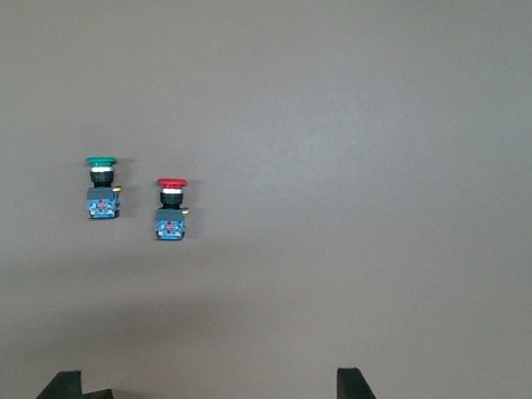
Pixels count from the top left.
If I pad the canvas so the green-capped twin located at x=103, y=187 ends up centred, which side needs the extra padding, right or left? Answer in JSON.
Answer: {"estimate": "left"}
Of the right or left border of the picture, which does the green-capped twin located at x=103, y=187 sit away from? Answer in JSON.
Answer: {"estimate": "right"}
